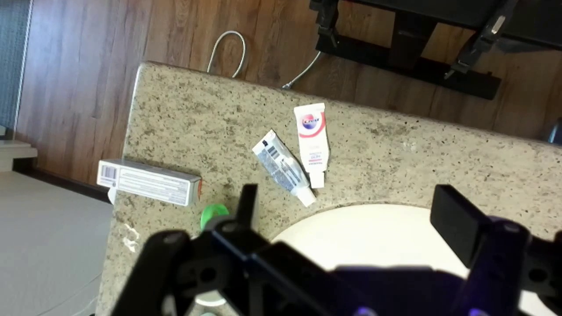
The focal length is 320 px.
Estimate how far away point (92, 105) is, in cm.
148.9
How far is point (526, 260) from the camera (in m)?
0.092
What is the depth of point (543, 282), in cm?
11.4
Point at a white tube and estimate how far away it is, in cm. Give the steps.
Location: (312, 142)
Endpoints: (308, 104), (319, 187)
Apparent size = √((319 - 308)² + (187 - 104)²) = 84 px
Real size ≈ 10.1 cm
Distance = focal length · real size / apparent size = 320 · 10.1 / 84 = 38.5 cm
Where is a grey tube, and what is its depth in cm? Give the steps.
Location: (282, 164)
Endpoints: (261, 139), (311, 203)
Apparent size = √((311 - 261)² + (203 - 139)²) = 81 px
Real size ≈ 10.0 cm
Distance = focal length · real size / apparent size = 320 · 10.0 / 81 = 39.5 cm
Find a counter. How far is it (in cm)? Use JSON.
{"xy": [210, 114], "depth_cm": 42.4}
